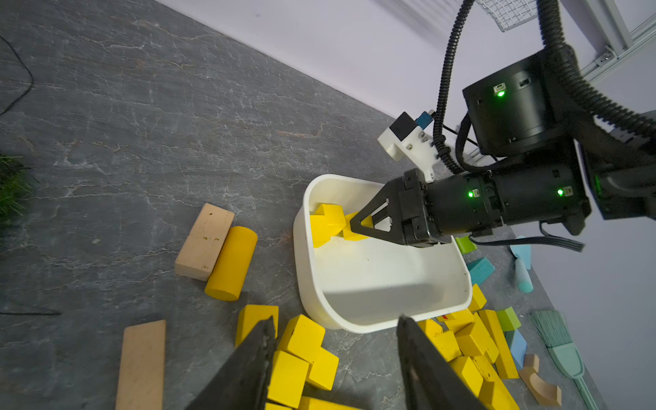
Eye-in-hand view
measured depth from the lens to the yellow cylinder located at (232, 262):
21.2 centimetres
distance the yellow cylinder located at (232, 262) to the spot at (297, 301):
8.4 centimetres
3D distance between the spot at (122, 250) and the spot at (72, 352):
7.1 centimetres
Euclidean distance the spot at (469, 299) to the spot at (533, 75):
24.2 centimetres
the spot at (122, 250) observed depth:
19.9 centimetres
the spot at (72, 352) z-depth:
15.9 centimetres
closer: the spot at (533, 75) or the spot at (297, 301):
the spot at (533, 75)
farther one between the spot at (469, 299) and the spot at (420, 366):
the spot at (469, 299)
